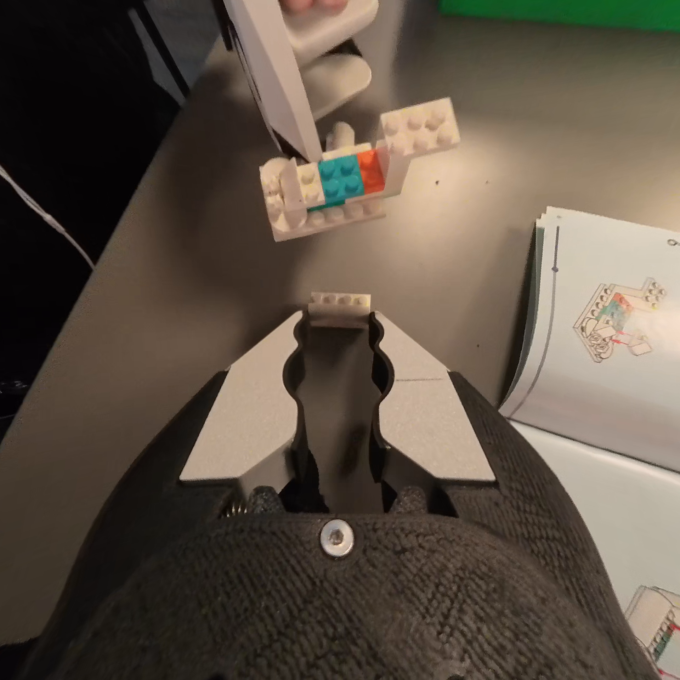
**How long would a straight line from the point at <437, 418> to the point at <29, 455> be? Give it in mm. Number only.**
206

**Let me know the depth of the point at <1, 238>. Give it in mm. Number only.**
176

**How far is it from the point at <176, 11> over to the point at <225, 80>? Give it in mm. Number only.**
1975

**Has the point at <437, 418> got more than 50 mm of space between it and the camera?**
yes

